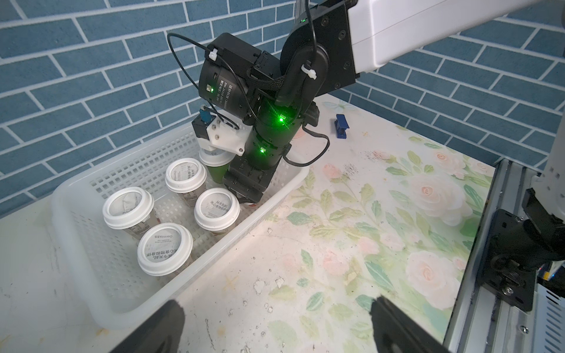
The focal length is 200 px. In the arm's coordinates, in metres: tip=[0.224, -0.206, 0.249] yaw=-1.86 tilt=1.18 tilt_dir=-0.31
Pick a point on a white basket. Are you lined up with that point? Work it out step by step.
White basket: pixel (122, 294)
Going straight down, the gripper lands at: (269, 345)
Offset right in the image ~ -0.189 m
Offset up in the image ~ 0.044 m
Image right, in the arm's axes = (cos(yaw), sin(yaw)) = (cos(-1.86), sin(-1.86)) = (-0.285, -0.958)
Image up, in the arm's axes = (-sin(yaw), cos(yaw)) = (0.958, -0.285)
Move = offset right * image right + offset up * image up = -0.189 * (-0.285, -0.958) + 0.044 * (0.958, -0.285) = (0.096, 0.169) m
Goal = tip + move = (0.224, -0.206) + (0.096, 0.169) = (0.320, -0.037) m
Length of the move = sqrt(0.096**2 + 0.169**2) = 0.194 m
Lined up (within 0.02 m)? 0.194 >= 0.02, so no
